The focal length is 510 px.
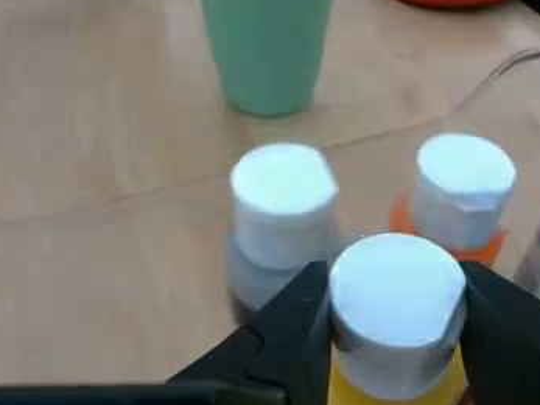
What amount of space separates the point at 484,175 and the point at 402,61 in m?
0.27

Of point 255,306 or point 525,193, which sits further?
point 525,193

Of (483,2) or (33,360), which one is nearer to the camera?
(33,360)

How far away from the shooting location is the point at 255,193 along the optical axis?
0.394ft

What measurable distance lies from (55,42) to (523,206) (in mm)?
336

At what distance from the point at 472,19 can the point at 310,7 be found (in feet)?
0.75

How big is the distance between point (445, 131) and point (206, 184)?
0.497 feet

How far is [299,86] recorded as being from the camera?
0.30m

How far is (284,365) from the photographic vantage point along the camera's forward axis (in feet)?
0.21

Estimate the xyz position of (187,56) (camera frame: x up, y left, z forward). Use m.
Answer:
(0.104, 0.057, 0.372)

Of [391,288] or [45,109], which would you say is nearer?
[391,288]

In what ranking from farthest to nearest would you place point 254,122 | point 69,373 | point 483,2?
point 483,2 > point 254,122 > point 69,373

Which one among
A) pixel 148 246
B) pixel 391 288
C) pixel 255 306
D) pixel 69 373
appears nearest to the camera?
pixel 391 288

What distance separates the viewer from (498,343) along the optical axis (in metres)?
0.07

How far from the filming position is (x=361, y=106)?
0.33 meters

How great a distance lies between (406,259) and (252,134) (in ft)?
0.74

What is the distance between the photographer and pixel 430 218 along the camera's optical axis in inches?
5.05

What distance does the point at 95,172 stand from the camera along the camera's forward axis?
0.28 m

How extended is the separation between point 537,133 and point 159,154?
23.4 cm

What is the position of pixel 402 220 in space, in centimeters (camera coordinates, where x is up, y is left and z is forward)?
(-0.5, -3.9, 14.4)

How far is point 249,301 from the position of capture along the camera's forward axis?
0.463 feet

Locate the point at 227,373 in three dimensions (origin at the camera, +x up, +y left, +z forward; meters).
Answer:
(-0.020, 0.005, 0.062)

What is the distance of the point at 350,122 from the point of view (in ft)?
1.03
